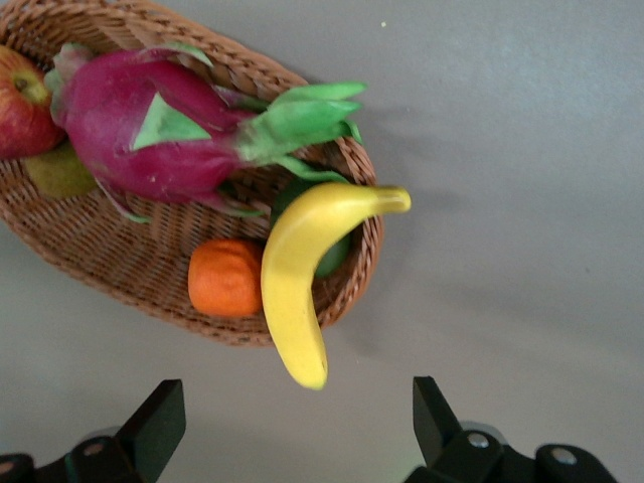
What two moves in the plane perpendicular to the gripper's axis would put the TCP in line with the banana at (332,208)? right: 0.017m and up: 0.071m
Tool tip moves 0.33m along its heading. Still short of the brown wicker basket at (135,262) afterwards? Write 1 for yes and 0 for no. 0
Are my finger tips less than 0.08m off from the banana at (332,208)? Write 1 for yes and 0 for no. 0
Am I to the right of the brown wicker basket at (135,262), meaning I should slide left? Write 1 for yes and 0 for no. 1
